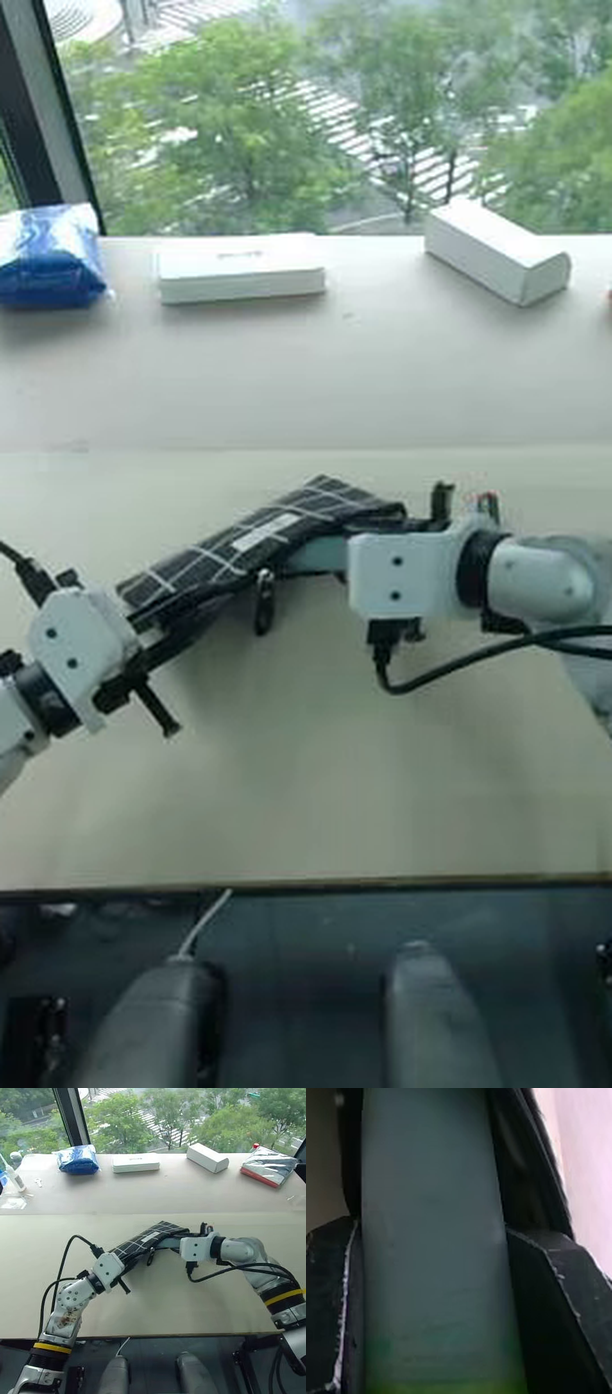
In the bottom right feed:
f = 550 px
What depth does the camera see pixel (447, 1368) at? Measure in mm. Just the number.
83
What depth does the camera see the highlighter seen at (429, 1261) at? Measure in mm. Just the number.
88
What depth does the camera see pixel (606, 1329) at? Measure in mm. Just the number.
69
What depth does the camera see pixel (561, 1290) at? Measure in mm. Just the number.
75
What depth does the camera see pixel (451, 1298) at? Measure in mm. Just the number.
86
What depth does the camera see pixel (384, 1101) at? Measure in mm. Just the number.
98
